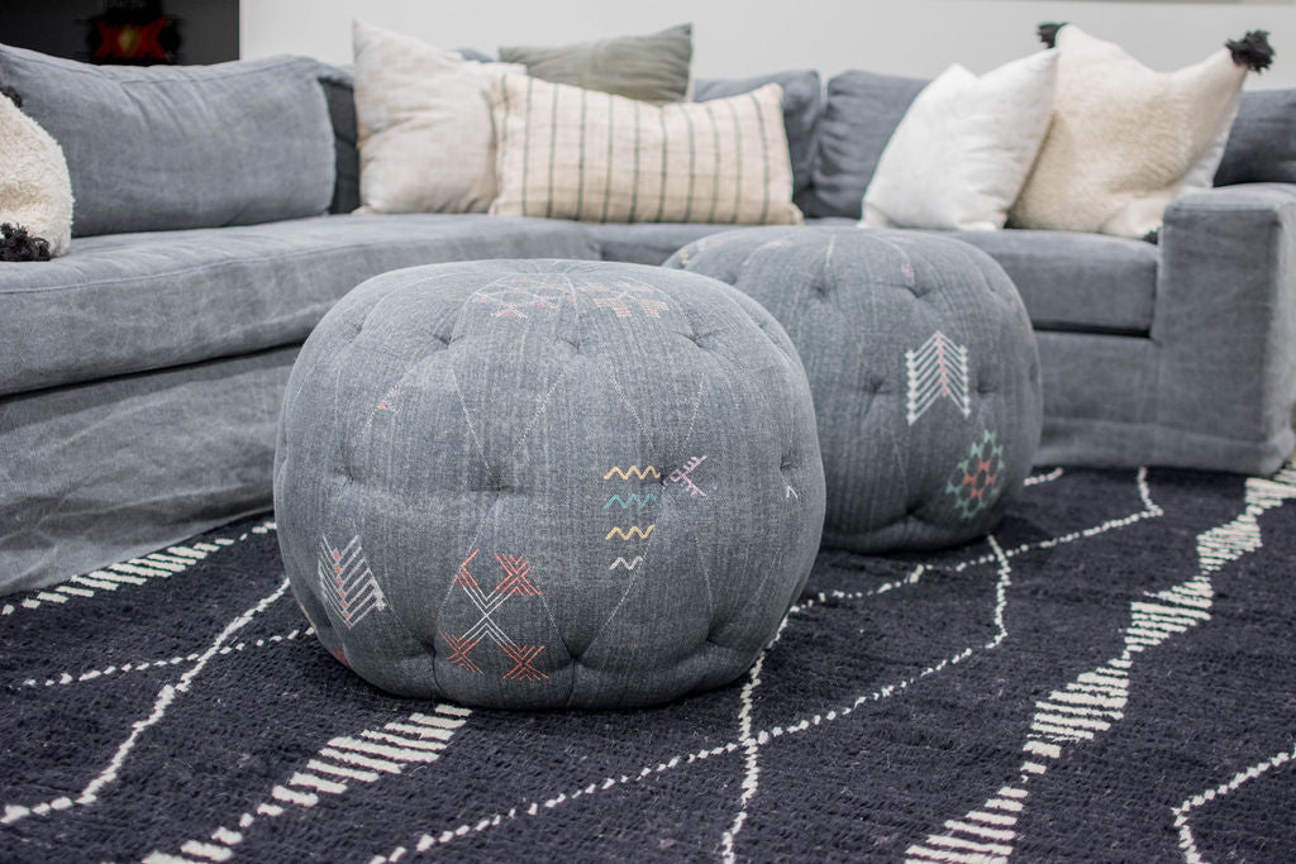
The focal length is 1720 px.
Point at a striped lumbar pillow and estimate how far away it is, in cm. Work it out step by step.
Position in the image: (641, 156)
Endpoints: (498, 146), (791, 168)
Size in pixels = sqrt((791 - 498)^2 + (168 - 146)^2) = 294 px
True size: about 54.6 cm
Depth = focal length * true size / size in pixels = 1720 * 54.6 / 294 = 319.4 cm
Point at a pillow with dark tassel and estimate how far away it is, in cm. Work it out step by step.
Position in the image: (1132, 132)
Endpoints: (1010, 220), (1266, 34)
Size in pixels = sqrt((1266 - 1010)^2 + (220 - 34)^2) = 316 px
True size: about 56.5 cm
Depth = focal length * true size / size in pixels = 1720 * 56.5 / 316 = 307.5 cm
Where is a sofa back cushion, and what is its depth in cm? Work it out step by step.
Position in the image: (342, 135)
Endpoints: (337, 66), (348, 211)
Size in pixels = sqrt((348 - 337)^2 + (211 - 66)^2) = 145 px
True size: about 27.7 cm
Depth = focal length * true size / size in pixels = 1720 * 27.7 / 145 = 328.6 cm
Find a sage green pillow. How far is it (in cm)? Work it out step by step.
Position in the image: (615, 63)
Endpoints: (499, 56), (689, 66)
Size in pixels = sqrt((689 - 499)^2 + (66 - 56)^2) = 190 px
True size: about 36.7 cm
Depth = focal length * true size / size in pixels = 1720 * 36.7 / 190 = 332.2 cm
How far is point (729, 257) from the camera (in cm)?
237.8
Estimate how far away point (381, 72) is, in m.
3.194
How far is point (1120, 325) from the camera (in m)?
2.818
